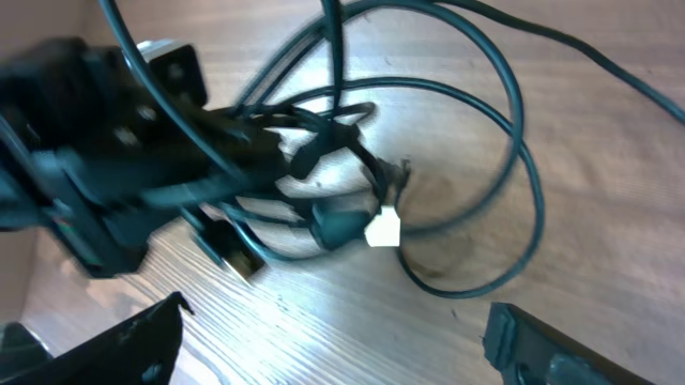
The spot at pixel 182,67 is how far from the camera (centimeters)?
approx. 21.4cm
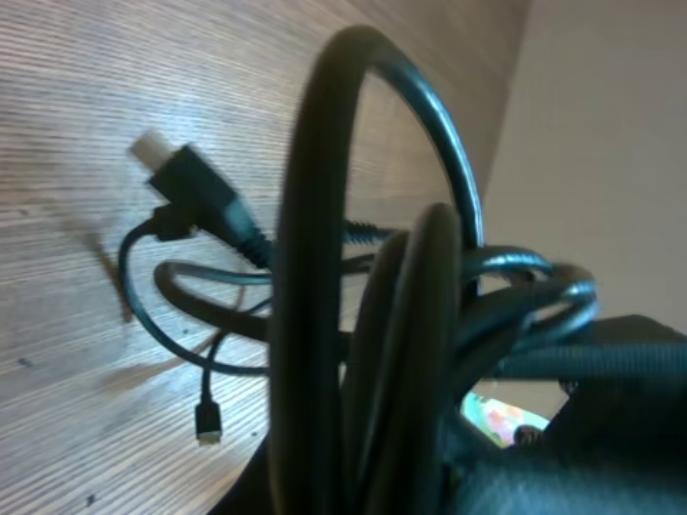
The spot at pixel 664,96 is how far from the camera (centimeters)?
approx. 71.2cm
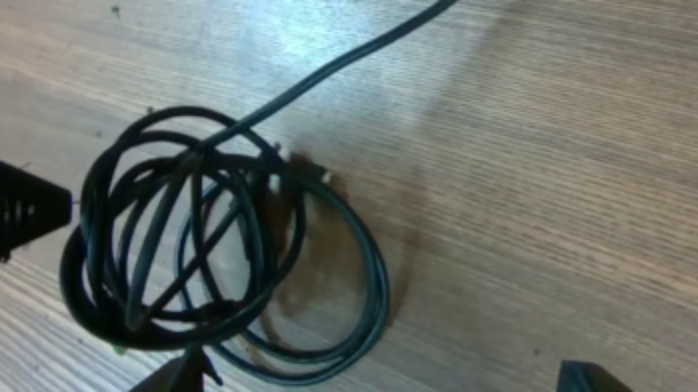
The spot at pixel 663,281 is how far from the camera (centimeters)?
approx. 28.2cm
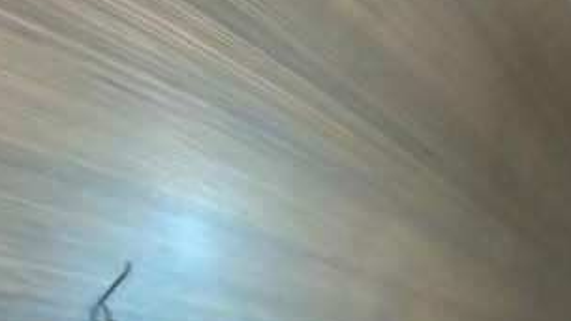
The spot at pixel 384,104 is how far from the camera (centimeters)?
approx. 43.5cm
